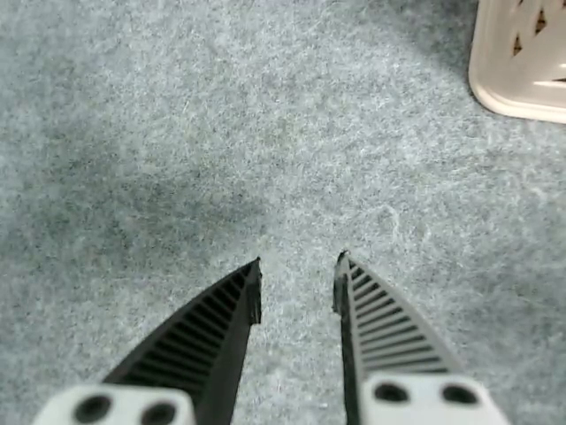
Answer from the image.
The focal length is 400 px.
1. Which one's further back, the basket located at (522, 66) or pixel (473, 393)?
I think the basket located at (522, 66).
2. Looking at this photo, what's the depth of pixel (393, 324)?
Roughly 9.3 centimeters from the viewpoint.
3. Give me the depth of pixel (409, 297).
That's 16.5 centimeters.
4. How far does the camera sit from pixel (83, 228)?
About 18.1 centimeters.
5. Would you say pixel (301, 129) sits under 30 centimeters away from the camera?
Yep.
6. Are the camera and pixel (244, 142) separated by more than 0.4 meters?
Nope.
